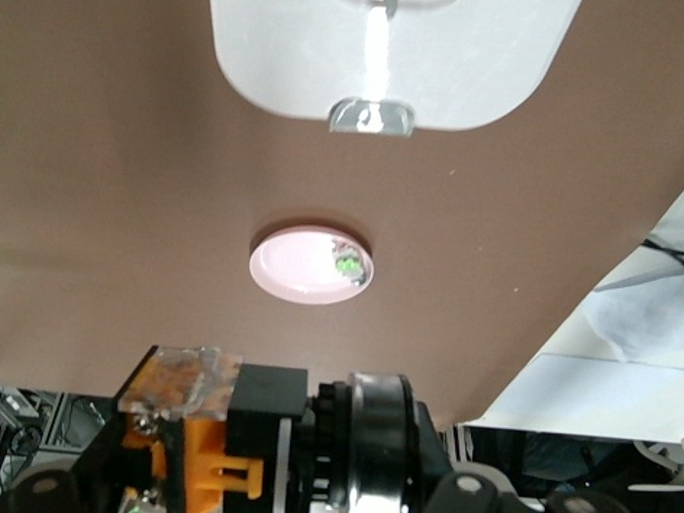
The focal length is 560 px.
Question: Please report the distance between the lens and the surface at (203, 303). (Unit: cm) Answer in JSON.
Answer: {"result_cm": 94.2}

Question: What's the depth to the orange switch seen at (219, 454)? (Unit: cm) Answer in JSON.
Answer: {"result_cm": 11.4}

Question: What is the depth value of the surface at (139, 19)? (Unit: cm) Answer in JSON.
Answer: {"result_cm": 51.8}

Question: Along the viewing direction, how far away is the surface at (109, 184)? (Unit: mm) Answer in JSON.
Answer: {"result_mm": 706}

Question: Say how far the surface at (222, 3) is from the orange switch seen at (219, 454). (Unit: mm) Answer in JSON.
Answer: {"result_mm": 317}

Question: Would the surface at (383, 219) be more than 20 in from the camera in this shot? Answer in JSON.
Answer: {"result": true}

